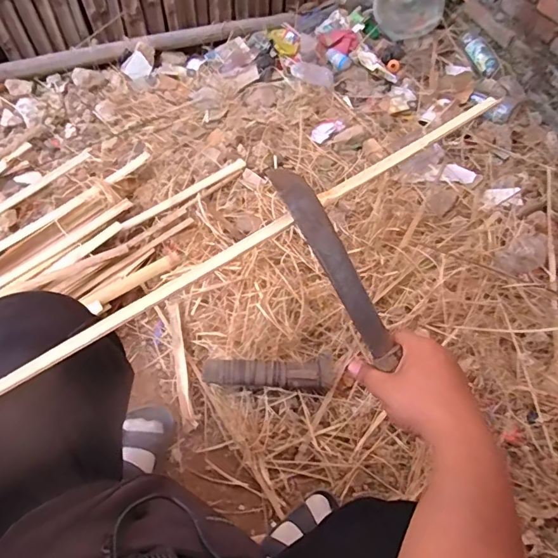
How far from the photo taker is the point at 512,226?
1.000m

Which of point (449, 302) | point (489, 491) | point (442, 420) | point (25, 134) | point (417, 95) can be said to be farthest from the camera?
point (417, 95)

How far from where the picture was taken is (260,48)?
130.4 cm

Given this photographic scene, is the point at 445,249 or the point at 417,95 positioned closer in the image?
the point at 445,249

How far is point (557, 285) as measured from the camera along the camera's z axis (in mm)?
924

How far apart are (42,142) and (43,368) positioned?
0.863 metres

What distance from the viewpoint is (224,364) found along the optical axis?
808 mm

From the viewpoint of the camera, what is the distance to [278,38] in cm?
132.6

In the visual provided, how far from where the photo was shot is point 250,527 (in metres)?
0.742

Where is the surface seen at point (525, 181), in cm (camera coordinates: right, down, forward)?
(59.3, -23.4, 108.5)

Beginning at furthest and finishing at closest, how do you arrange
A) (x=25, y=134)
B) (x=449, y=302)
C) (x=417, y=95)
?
(x=417, y=95), (x=25, y=134), (x=449, y=302)

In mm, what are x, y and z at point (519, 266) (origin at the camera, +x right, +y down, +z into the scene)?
(498, -26, 934)

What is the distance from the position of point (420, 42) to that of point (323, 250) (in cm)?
118.6

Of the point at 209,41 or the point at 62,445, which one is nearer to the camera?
the point at 62,445

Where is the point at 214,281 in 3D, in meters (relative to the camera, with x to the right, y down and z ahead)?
(-0.127, 0.006, 0.889)

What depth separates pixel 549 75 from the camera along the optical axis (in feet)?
3.839

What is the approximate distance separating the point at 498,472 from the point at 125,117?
113.6cm

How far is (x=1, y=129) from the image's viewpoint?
1.081 metres

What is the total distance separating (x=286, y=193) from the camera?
453 millimetres

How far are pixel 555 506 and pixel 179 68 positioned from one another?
131.1 centimetres

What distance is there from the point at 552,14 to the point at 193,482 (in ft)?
4.449

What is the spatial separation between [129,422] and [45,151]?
69.3cm

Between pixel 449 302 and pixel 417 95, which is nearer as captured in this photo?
pixel 449 302
